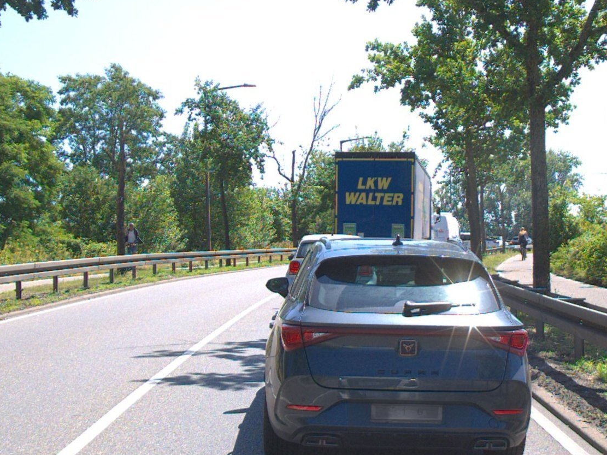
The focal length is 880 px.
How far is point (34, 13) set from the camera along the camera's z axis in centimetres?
1600

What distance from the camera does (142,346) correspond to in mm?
11744

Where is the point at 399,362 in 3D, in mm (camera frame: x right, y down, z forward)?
(532, 715, 4877)

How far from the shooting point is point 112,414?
288 inches

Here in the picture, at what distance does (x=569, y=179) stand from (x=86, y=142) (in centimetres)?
3874

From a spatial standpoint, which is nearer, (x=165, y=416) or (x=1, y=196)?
(x=165, y=416)

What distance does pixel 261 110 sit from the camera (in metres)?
39.9

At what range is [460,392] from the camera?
15.9ft

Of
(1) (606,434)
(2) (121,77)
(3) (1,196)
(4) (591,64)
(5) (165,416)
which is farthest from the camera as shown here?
(2) (121,77)

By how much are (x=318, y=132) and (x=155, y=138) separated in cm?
1658

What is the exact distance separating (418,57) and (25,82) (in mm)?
26806

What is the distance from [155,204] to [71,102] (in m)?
20.5

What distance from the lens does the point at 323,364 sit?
4.99 metres

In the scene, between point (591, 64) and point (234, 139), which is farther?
point (234, 139)

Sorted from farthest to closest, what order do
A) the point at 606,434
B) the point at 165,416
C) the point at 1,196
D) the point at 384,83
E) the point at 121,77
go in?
the point at 121,77
the point at 1,196
the point at 384,83
the point at 165,416
the point at 606,434

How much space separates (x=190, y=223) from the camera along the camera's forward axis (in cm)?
5530

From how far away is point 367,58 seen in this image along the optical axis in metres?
29.5

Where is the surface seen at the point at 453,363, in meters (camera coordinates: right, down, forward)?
(0.83, 0.72, 4.84)

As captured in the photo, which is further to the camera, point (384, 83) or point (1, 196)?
point (1, 196)

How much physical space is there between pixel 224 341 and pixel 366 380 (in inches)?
297

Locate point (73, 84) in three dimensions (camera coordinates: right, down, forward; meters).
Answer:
(-16.71, -9.86, 64.59)

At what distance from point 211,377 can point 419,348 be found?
15.4 ft

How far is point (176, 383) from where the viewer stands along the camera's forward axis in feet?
29.1
